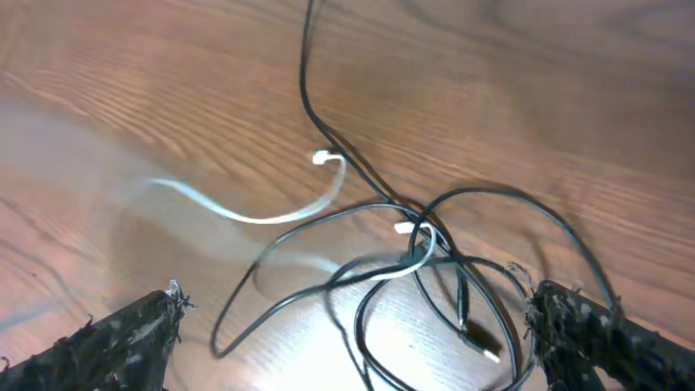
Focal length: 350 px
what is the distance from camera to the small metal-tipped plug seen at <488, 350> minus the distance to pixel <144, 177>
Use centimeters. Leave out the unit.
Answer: -17.9
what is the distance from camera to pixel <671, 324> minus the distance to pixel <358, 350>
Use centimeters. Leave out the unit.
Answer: -8.2
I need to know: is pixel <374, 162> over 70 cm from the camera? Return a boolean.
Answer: false
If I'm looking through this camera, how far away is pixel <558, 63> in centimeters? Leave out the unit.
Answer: 30.3
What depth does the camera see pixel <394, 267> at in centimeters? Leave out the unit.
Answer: 33.1
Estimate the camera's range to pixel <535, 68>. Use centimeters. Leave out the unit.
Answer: 30.9
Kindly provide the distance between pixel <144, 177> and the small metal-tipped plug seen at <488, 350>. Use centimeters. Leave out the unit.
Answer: 45.4
